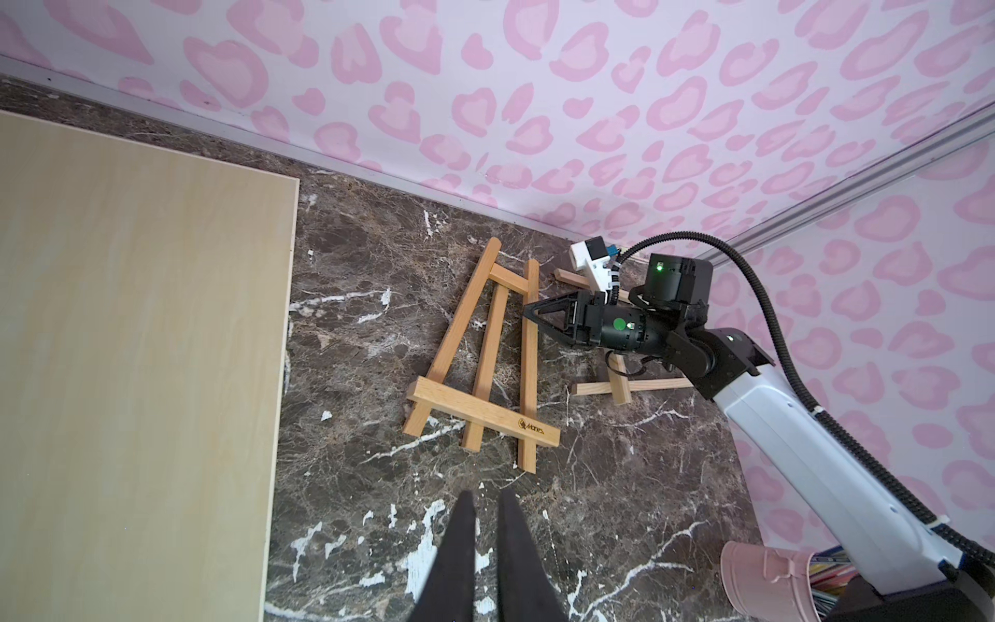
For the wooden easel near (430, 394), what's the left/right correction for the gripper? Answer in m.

0.059 metres to the left

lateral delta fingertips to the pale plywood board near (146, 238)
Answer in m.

0.315 metres to the left

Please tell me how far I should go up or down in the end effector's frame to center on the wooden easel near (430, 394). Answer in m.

0.153 metres down

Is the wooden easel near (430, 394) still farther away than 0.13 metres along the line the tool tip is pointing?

yes

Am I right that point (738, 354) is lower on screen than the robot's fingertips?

no

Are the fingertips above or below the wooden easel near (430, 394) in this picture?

below

